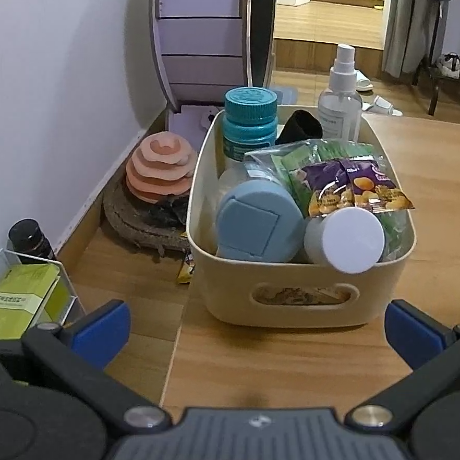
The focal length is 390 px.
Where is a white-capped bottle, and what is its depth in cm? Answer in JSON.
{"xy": [348, 240], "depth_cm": 18.2}
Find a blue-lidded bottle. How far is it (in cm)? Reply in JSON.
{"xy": [258, 221], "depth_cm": 21.2}
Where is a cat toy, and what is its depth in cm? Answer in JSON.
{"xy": [160, 166], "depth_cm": 102.3}
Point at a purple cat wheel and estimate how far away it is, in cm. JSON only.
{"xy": [211, 12], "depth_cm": 94.2}
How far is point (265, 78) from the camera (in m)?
1.585
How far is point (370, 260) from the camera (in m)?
0.182
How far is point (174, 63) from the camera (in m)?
1.066
